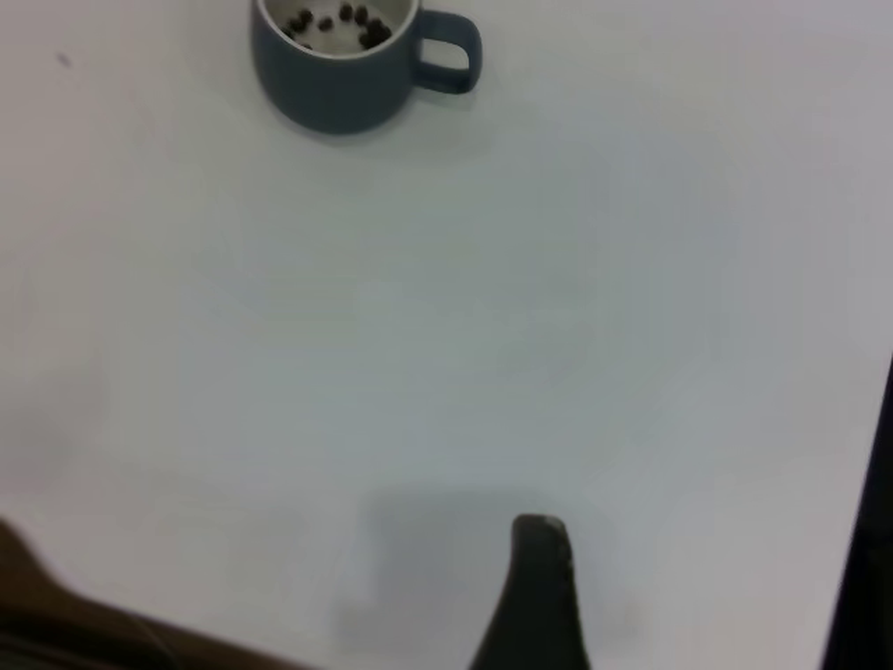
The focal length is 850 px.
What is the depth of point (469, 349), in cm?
48.2
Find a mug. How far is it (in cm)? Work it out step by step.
Location: (339, 94)
Edge pixels: (256, 67), (480, 67)
Span in pixels = 480 - 256 = 224 px
Actual span ≈ 12.7 cm
Depth = focal length * actual span / span in pixels = 850 * 12.7 / 224 = 48.2 cm
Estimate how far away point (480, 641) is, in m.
0.453
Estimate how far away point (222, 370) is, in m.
0.465
